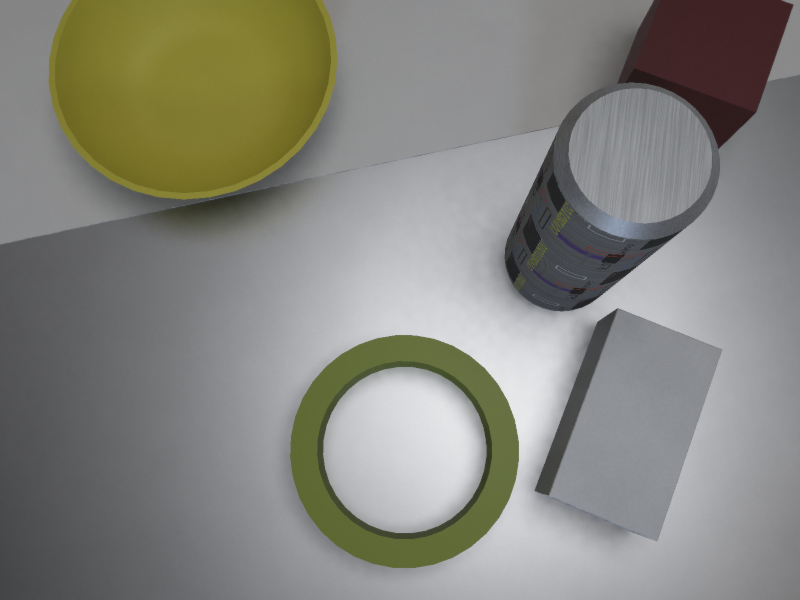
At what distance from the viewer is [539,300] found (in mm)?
351

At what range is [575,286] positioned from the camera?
1.014ft

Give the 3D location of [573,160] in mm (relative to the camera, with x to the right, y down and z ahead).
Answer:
(54, -44, 239)

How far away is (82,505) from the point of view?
351mm

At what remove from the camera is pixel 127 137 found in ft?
1.226

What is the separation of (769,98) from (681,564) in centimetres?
23.3

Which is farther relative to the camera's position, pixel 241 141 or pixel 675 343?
pixel 241 141

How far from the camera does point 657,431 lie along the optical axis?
1.044 ft

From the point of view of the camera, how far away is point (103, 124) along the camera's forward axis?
0.369 metres

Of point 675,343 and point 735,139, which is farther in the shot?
point 735,139

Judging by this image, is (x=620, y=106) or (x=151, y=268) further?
(x=151, y=268)

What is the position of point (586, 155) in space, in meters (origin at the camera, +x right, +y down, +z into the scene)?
(0.059, -0.045, 0.240)

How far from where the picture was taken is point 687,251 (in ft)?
1.218

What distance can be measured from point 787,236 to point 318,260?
229 millimetres

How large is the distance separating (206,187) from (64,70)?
89 mm

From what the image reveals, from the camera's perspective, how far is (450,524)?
329mm

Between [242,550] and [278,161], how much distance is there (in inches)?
6.99
